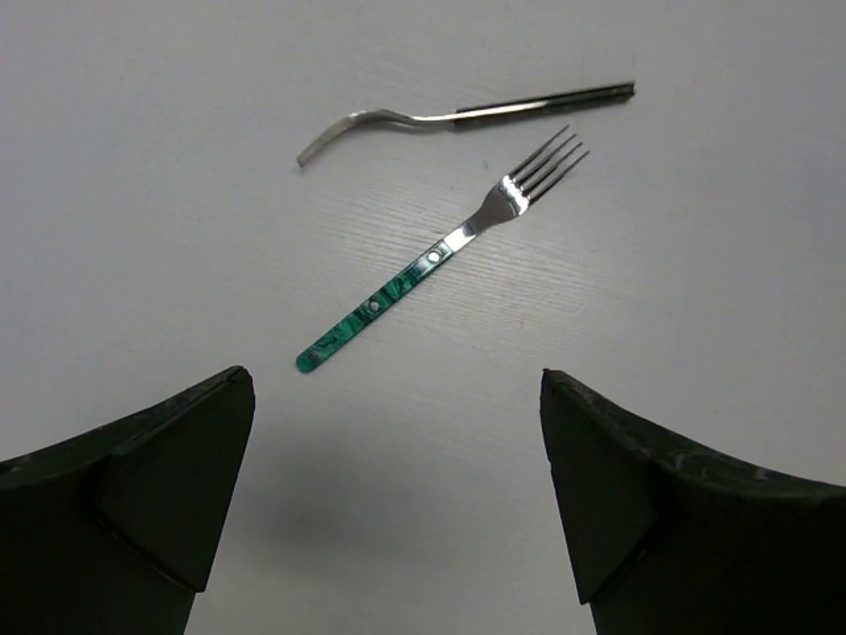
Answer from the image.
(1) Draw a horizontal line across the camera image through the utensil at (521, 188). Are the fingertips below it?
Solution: Yes.
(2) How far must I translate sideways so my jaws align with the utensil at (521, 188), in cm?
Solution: 7.1 cm to the right.
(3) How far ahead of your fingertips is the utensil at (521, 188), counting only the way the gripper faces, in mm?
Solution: About 188 mm.
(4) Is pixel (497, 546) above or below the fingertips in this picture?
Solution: Below.
